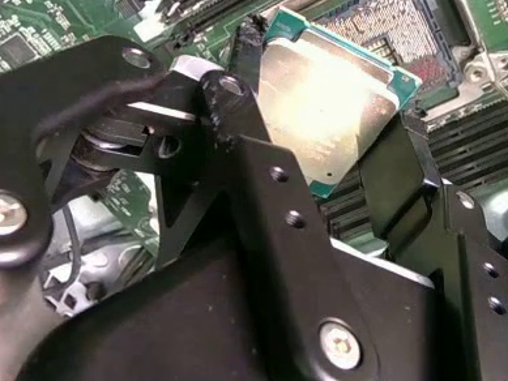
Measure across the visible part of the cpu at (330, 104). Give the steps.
Physical span ≈ 4.0 cm
Edges: (264, 47), (373, 141)
Apparent span = √((373 − 264)² + (141 − 47)²) = 144 px
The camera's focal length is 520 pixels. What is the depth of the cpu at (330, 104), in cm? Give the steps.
Depth = focal length × physical span / apparent span = 520 × 4.0 / 144 = 14.4 cm
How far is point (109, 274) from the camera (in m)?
0.298
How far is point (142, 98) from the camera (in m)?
0.106
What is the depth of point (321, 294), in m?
0.069
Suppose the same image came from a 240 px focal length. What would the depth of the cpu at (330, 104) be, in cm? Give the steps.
Depth = focal length × physical span / apparent span = 240 × 4.0 / 144 = 6.7 cm
